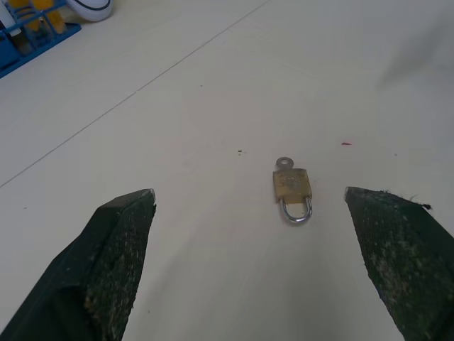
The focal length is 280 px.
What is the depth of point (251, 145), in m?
0.224
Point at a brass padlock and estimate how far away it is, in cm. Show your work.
Position in the image: (292, 186)
Edges: (275, 193), (309, 186)
Size in pixels = √((309 - 275)² + (193 - 186)²) = 35 px
True size ≈ 2.2 cm
Distance = focal length × true size / size in pixels = 280 × 2.2 / 35 = 17.6 cm
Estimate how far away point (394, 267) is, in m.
0.073
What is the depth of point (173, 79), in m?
0.311
